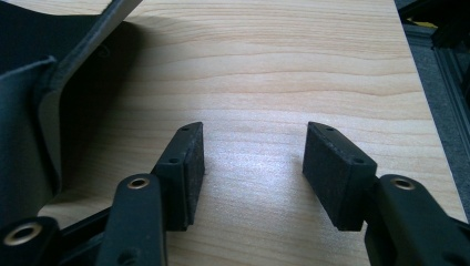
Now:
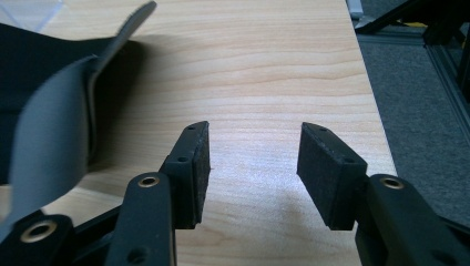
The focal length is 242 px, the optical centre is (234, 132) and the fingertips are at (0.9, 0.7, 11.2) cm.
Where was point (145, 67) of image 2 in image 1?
[142, 58]
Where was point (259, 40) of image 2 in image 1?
[288, 35]
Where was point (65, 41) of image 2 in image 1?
[43, 15]
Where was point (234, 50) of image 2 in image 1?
[256, 46]
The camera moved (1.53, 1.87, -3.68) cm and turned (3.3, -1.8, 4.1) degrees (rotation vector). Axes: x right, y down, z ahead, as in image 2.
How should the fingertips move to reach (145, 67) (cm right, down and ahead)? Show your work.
Match in image 1: (142, 58)
Lens distortion: small
Without the rotation = (142, 58) rotated by (-3.3, 1.8, -4.1) degrees = (147, 80)
Shift in y = 80 - 67 = 13 px
Pixels from centre = 80 - 132 = -52 px
Depth = (focal length * move down - pixels from centre * move ahead) / shift = (242 * 1.87 - (-52) * (-3.68)) / 13 = (452.54 - 191.36) / 13 = 261.18 / 13 = 20.1 cm
Right of the camera = (x - centre x) * depth / focal length = (145 - 234) * 20.1 / 242 = -7.4 cm
Down from the camera = (y - centre y) * depth / focal length = (67 - 132) * 20.1 / 242 = -5.4 cm
From the fingertips = (right, down, depth) - fingertips = (-7.4, -5.4, 20.1) - (0.9, 0.7, 11.2) = (-8.3, -6.1, 8.9) cm
Would the fingertips close on that exact spot? no
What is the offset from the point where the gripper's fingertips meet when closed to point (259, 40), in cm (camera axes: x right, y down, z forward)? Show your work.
Match in image 1: (288, 35)
Lens distortion: small
Without the rotation = (288, 35) rotated by (-3.3, 1.8, -4.1) degrees = (288, 46)
Shift in x = 288 - 259 = 29 px
Pixels from centre = 288 - 234 = 54 px
Depth = (focal length * move right - pixels from centre * move ahead) / shift = (242 * 1.53 - 54 * (-3.68)) / 29 = (370.26 - (-198.72)) / 29 = 568.98 / 29 = 19.6 cm
Right of the camera = (x - centre x) * depth / focal length = (259 - 234) * 19.6 / 242 = 2.0 cm
Down from the camera = (y - centre y) * depth / focal length = (40 - 132) * 19.6 / 242 = -7.5 cm
From the fingertips = (right, down, depth) - fingertips = (2.0, -7.5, 19.6) - (0.9, 0.7, 11.2) = (1.1, -8.2, 8.4) cm
Would the fingertips close on that exact spot? no
